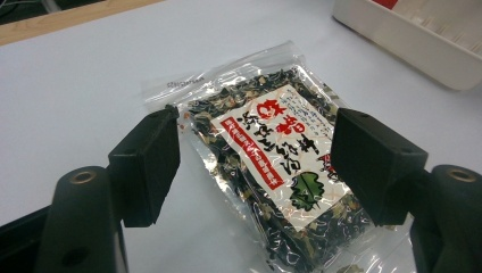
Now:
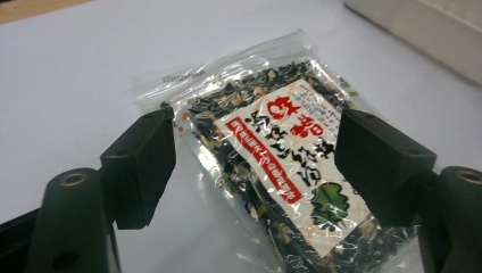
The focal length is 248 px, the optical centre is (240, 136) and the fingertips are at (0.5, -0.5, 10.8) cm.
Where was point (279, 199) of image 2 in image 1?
[263, 184]
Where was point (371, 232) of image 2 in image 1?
[341, 213]
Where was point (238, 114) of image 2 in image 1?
[231, 114]
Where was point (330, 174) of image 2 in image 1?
[308, 165]
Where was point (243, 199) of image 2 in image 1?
[233, 184]
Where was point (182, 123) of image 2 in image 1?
[183, 122]
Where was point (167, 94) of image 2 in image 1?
[171, 98]
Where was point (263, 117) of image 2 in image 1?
[253, 117]
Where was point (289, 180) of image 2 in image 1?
[273, 169]
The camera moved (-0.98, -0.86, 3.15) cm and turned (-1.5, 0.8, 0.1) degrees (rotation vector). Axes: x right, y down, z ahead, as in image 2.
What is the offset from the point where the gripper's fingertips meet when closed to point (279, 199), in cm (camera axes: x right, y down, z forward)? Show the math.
Match in image 1: (263, 184)
Lens distortion: small
Without the rotation = (263, 184) rotated by (1.5, -0.8, -0.1) degrees = (259, 177)
Shift in y = 177 − 199 = -22 px
Pixels from centre = 177 − 136 = 41 px
Depth = (focal length × move down − pixels from centre × move ahead) ÷ shift = (248 × (-0.86) − 41 × 3.15) ÷ (-22) = (-213.28 − 129.15) ÷ (-22) = -342.43 ÷ (-22) = 15.6 cm
Right of the camera = (x − centre x) × depth ÷ focal length = (279 − 240) × 15.6 ÷ 248 = 2.5 cm
Down from the camera = (y − centre y) × depth ÷ focal length = (199 − 136) × 15.6 ÷ 248 = 4.0 cm
From the fingertips = (right, down, depth) − fingertips = (2.5, 4.0, 15.6) − (0.5, -0.5, 10.8) = (2.0, 4.5, 4.8) cm
Would closing now pinch that exact spot? no
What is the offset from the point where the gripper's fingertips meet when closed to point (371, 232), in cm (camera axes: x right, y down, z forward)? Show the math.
Match in image 1: (341, 213)
Lens distortion: small
Without the rotation = (341, 213) rotated by (1.5, -0.8, -0.1) degrees = (336, 205)
Shift in x = 336 − 371 = -35 px
Pixels from centre = 336 − 240 = 96 px
Depth = (focal length × move right − pixels from centre × move ahead) ÷ shift = (248 × (-0.98) − 96 × 3.15) ÷ (-35) = (-243.04 − 302.4) ÷ (-35) = -545.44 ÷ (-35) = 15.6 cm
Right of the camera = (x − centre x) × depth ÷ focal length = (371 − 240) × 15.6 ÷ 248 = 8.2 cm
Down from the camera = (y − centre y) × depth ÷ focal length = (232 − 136) × 15.6 ÷ 248 = 6.0 cm
From the fingertips = (right, down, depth) − fingertips = (8.2, 6.0, 15.6) − (0.5, -0.5, 10.8) = (7.7, 6.5, 4.8) cm
Would closing now pinch that exact spot? no
